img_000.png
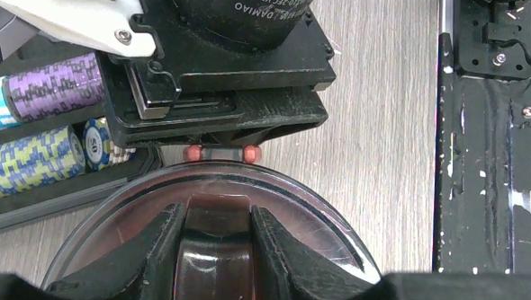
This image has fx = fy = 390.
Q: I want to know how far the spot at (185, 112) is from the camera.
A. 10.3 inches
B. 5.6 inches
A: B. 5.6 inches
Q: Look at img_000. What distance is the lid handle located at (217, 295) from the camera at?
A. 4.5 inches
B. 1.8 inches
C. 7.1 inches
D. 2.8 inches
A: A. 4.5 inches
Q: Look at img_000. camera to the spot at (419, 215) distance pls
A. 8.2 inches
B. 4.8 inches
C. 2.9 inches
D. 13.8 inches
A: D. 13.8 inches
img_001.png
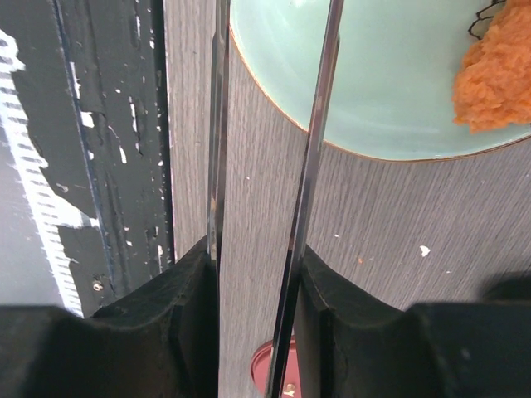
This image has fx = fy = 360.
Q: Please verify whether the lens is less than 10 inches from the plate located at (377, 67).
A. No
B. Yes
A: B. Yes
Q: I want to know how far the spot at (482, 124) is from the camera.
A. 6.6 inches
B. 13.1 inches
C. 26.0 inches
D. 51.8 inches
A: A. 6.6 inches
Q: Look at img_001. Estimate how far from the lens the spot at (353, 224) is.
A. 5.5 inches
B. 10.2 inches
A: B. 10.2 inches
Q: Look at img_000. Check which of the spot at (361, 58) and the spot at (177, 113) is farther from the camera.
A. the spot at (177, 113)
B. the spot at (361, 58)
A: B. the spot at (361, 58)
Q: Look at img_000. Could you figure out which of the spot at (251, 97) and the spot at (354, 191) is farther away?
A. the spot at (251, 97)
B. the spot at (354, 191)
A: B. the spot at (354, 191)
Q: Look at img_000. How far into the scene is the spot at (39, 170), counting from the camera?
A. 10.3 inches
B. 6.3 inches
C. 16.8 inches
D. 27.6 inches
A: A. 10.3 inches
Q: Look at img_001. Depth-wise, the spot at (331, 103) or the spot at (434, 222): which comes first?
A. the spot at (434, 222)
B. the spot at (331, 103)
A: B. the spot at (331, 103)
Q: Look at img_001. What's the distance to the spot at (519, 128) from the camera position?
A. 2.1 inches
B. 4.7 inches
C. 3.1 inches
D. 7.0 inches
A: D. 7.0 inches
